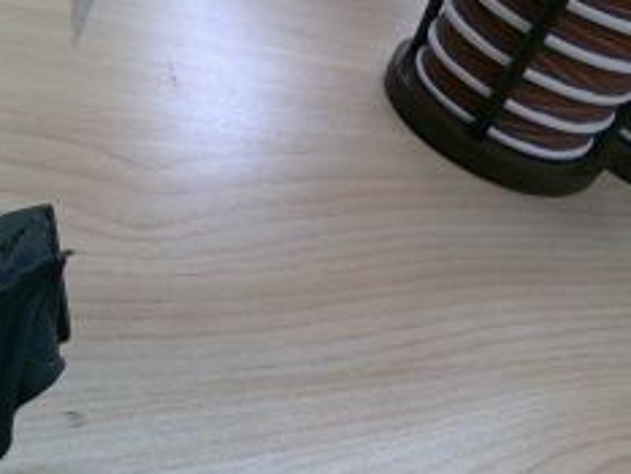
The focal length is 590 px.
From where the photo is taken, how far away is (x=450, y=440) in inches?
5.82

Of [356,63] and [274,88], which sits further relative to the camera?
[356,63]

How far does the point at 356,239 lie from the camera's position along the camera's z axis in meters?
0.188

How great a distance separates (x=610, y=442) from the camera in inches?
6.52

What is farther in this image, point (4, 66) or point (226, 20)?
point (226, 20)

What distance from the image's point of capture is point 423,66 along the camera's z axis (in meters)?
0.253

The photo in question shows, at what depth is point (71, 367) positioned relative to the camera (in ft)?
0.417

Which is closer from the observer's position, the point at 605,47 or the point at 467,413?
the point at 467,413

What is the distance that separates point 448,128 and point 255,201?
94 mm

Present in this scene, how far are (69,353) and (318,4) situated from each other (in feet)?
0.797

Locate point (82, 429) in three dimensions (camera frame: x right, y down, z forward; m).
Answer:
(-0.048, 0.039, 0.119)

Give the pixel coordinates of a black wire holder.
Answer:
(556, 6)

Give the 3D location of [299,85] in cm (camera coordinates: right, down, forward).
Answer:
(-0.7, -6.3, 24.3)

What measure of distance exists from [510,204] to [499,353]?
79mm

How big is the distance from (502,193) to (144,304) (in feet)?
0.503

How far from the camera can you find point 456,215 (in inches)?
8.53

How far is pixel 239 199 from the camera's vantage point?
18.2 centimetres

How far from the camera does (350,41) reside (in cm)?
29.0
